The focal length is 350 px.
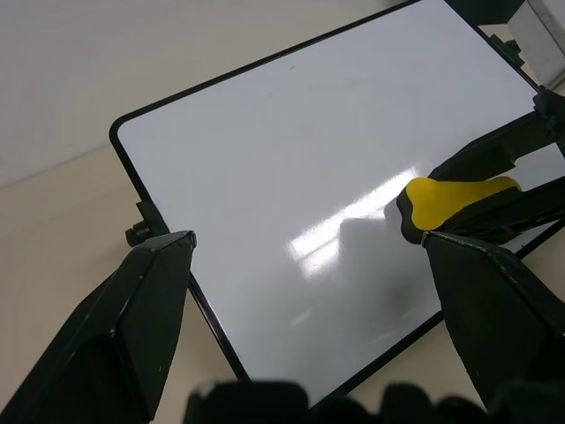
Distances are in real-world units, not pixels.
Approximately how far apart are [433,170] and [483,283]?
13.9 centimetres

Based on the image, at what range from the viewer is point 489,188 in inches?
7.79

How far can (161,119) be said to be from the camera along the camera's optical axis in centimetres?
21.4

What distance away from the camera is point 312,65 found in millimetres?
241

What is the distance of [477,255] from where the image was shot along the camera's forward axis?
7.8cm

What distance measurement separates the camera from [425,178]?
0.20 metres

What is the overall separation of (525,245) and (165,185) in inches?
8.66

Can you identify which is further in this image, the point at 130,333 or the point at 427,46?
the point at 427,46

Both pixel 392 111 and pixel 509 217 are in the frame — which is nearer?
pixel 509 217

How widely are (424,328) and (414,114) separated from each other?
0.14m

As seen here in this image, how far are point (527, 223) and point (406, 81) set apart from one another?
132 mm

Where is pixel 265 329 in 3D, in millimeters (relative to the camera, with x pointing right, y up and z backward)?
(-9, -58, -173)

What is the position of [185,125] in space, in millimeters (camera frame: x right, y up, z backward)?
(-60, 54, -213)

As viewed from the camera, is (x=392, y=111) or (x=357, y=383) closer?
(x=357, y=383)

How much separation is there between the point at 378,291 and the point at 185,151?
0.14 meters

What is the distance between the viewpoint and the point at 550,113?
0.517 ft

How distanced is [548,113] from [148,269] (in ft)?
0.60

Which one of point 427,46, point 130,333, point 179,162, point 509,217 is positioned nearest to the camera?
point 130,333

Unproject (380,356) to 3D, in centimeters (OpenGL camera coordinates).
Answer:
(4.8, -7.2, -17.2)

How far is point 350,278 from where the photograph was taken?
0.19m

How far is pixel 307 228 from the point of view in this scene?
195 millimetres

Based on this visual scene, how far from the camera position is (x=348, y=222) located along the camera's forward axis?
0.20 meters

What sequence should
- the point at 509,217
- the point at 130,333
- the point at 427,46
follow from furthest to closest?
the point at 427,46 → the point at 509,217 → the point at 130,333
